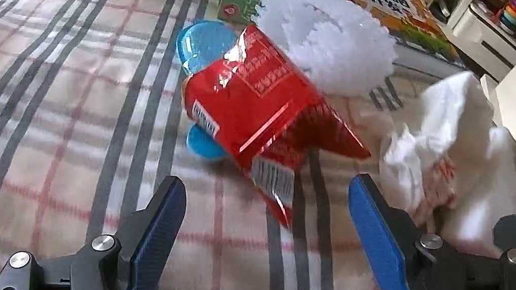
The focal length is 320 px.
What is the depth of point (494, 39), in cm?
128.2
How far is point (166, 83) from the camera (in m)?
0.177
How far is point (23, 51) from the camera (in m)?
0.155
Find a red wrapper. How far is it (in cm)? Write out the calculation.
Position in the image: (251, 99)
Opposite edges: (232, 157), (314, 87)
Apparent size = √((314 − 232)² + (157 − 87)²) = 108 px
True size ≈ 4.3 cm
Distance = focal length × true size ÷ apparent size = 320 × 4.3 ÷ 108 = 12.7 cm
